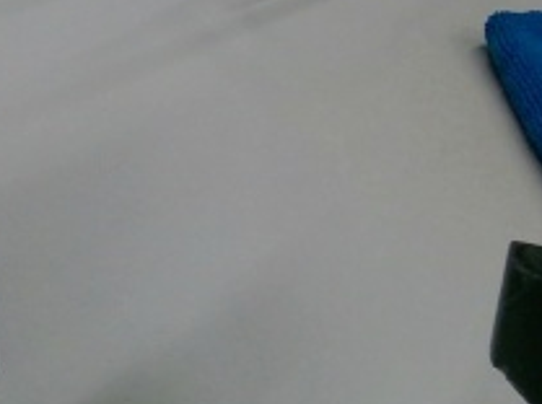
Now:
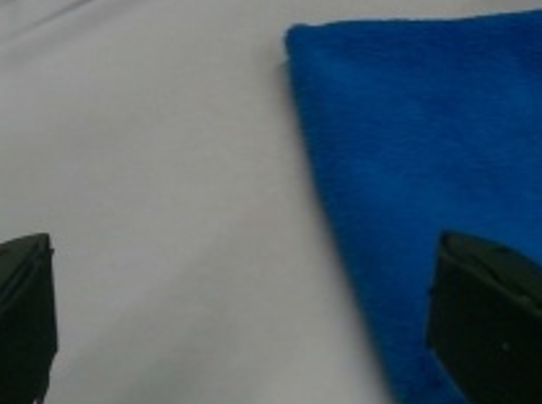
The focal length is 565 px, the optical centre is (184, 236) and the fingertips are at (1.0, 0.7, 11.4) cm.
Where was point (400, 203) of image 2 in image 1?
out of view
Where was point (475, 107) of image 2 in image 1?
out of view
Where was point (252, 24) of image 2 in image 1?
[448, 13]
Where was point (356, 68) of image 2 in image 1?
out of view
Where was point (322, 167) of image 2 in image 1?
out of view
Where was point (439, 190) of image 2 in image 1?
out of view
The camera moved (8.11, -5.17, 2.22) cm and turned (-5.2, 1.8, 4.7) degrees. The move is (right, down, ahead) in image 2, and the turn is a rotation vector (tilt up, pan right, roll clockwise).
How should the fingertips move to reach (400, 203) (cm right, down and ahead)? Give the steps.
In image 1: out of view, so can't triangulate
Estimated depth ~ 18.6 cm
Right of the camera = (x - centre x) * depth / focal length = (400 - 184) * 18.6 / 565 = 7.1 cm
Down from the camera = (y - centre y) * depth / focal length = (203 - 236) * 18.6 / 565 = -1.1 cm
From the fingertips = (right, down, depth) - fingertips = (7.1, -1.1, 18.6) - (1.0, 0.7, 11.4) = (6.1, -1.8, 7.2) cm
Between the fingers? no
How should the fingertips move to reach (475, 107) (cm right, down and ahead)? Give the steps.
In image 1: out of view, so can't triangulate
Estimated depth ~ 21.8 cm
Right of the camera = (x - centre x) * depth / focal length = (475 - 184) * 21.8 / 565 = 11.2 cm
Down from the camera = (y - centre y) * depth / focal length = (107 - 236) * 21.8 / 565 = -5.0 cm
From the fingertips = (right, down, depth) - fingertips = (11.2, -5.0, 21.8) - (1.0, 0.7, 11.4) = (10.2, -5.7, 10.4) cm
Between the fingers? no
